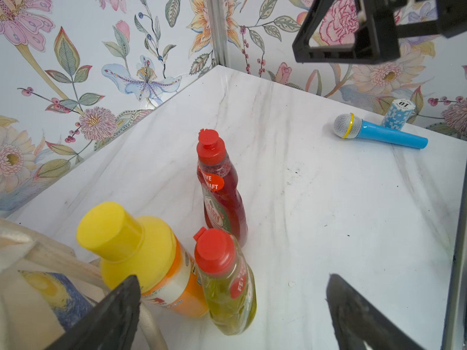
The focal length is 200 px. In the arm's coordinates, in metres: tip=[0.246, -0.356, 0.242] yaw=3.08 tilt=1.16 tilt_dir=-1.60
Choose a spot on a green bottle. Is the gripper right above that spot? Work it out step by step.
Green bottle: pixel (229, 286)
Where the gripper would land: (244, 315)
Offset right in the picture ~ -0.009 m
Offset up in the picture ~ 0.013 m
Picture right, in the arm's axes = (cos(yaw), sin(yaw)) = (cos(3.08), sin(3.08)) = (-0.998, 0.062)
Picture up, in the arm's axes = (-sin(yaw), cos(yaw)) = (-0.062, -0.998)
Move = offset right * picture right + offset up * picture up = -0.009 * (-0.998, 0.062) + 0.013 * (-0.062, -0.998) = (0.008, -0.014) m
New position = tip + move = (0.246, -0.356) + (0.008, -0.014) = (0.254, -0.370) m
Length of the move = sqrt(0.008**2 + (-0.014)**2) = 0.016 m
Lined up (within 0.02 m)? 0.016 < 0.02, so yes
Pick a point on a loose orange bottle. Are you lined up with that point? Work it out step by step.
Loose orange bottle: pixel (149, 259)
Where the gripper would land: (244, 315)
Offset right in the picture ~ -0.059 m
Offset up in the picture ~ 0.022 m
Picture right, in the arm's axes = (cos(yaw), sin(yaw)) = (cos(3.08), sin(3.08)) = (-0.998, 0.062)
Picture up, in the arm's axes = (-sin(yaw), cos(yaw)) = (-0.062, -0.998)
Move = offset right * picture right + offset up * picture up = -0.059 * (-0.998, 0.062) + 0.022 * (-0.062, -0.998) = (0.058, -0.026) m
New position = tip + move = (0.246, -0.356) + (0.058, -0.026) = (0.304, -0.382) m
Length of the move = sqrt(0.058**2 + (-0.026)**2) = 0.064 m
Lined up (within 0.02 m)? 0.064 >= 0.02, so no
